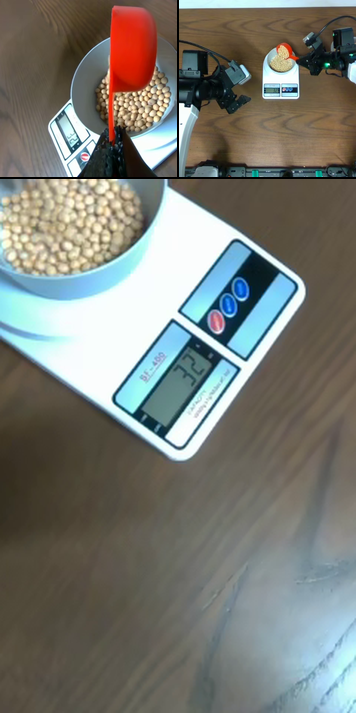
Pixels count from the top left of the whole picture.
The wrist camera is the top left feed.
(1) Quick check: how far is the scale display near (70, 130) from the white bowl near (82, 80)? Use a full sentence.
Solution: The direct distance between the scale display near (70, 130) and the white bowl near (82, 80) works out to 90 mm.
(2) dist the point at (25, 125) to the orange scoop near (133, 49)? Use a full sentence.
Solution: The vector from the point at (25, 125) to the orange scoop near (133, 49) has a length of 291 mm.
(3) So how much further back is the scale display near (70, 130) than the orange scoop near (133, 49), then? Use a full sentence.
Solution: With the orange scoop near (133, 49) set to zero depth, the scale display near (70, 130) sits at 149 mm.
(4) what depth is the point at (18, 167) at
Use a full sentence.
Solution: Measured from the camera, the point at (18, 167) is 295 mm away.
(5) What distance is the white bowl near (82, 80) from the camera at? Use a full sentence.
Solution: Along the camera's viewing axis, the white bowl near (82, 80) is 197 mm out.
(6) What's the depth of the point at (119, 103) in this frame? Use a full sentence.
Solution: By my estimate, the point at (119, 103) is 185 mm from the camera.
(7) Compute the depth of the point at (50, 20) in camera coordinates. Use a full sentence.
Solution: The distance between the lens and the point at (50, 20) is 440 mm.
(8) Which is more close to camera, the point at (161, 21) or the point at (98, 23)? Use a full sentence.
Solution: Of the point at (161, 21) and the point at (98, 23), the shallower in depth is the point at (161, 21).
